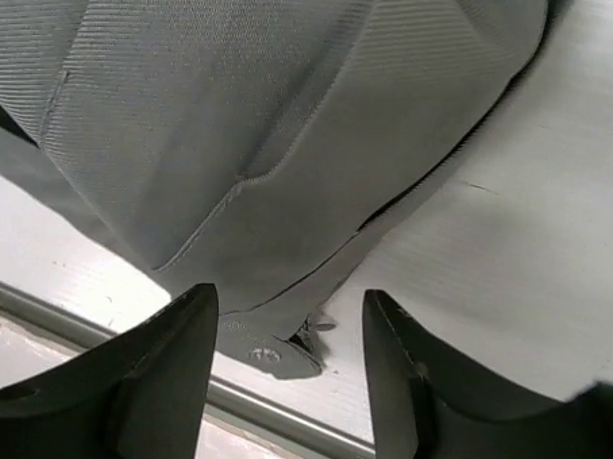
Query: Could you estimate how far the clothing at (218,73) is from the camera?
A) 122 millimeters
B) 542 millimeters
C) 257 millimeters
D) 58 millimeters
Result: A
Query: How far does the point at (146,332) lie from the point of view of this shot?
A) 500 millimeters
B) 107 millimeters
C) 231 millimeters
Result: B
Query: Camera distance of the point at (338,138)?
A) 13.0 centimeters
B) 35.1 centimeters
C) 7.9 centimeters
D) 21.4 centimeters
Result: A
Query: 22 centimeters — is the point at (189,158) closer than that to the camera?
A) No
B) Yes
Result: B
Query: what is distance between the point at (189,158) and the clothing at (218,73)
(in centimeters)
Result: 2.4 centimeters
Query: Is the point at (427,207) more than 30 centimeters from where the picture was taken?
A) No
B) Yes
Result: A
